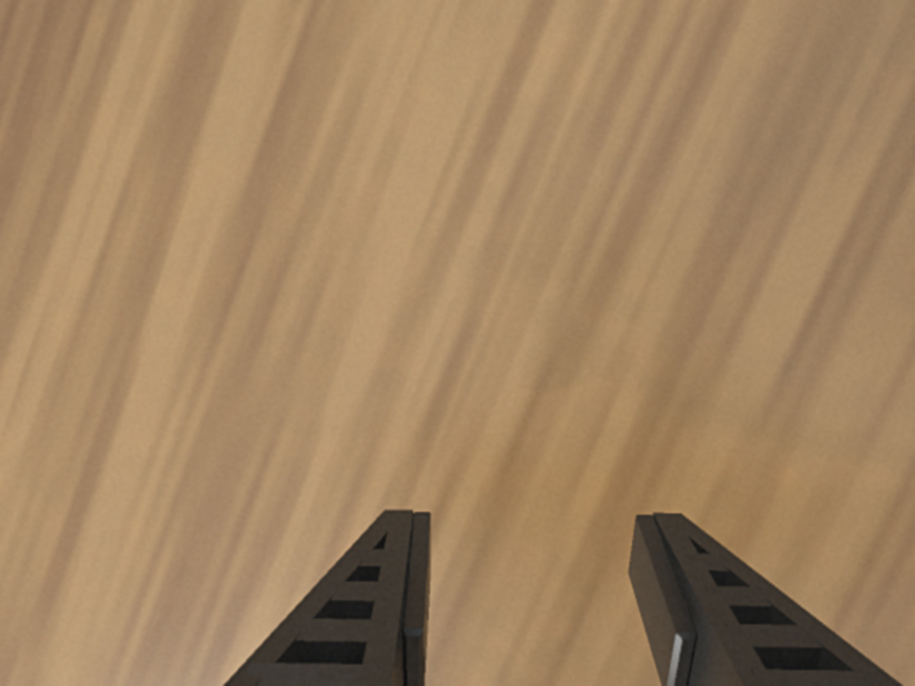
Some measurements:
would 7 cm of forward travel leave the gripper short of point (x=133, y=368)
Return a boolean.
False
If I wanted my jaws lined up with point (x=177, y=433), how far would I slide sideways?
The lateral move that lines the hand up with point (x=177, y=433) is 6.1 cm left.
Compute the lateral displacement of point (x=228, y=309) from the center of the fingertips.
Relative to the jaws, the side-to-side position of point (x=228, y=309) is 5.1 cm left.
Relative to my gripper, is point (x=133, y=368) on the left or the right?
To line up with point (x=133, y=368), the gripper must shift left.
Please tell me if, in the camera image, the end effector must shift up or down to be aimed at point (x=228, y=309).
Aiming the end effector at point (x=228, y=309) requires, in the camera image, a move up.
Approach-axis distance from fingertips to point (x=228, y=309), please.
In the gripper's forward direction, the gap from the tips to point (x=228, y=309) measures 4.5 cm.
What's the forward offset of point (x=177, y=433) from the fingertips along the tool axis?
In the gripper's forward direction, the gap from the tips to point (x=177, y=433) measures 3.9 cm.
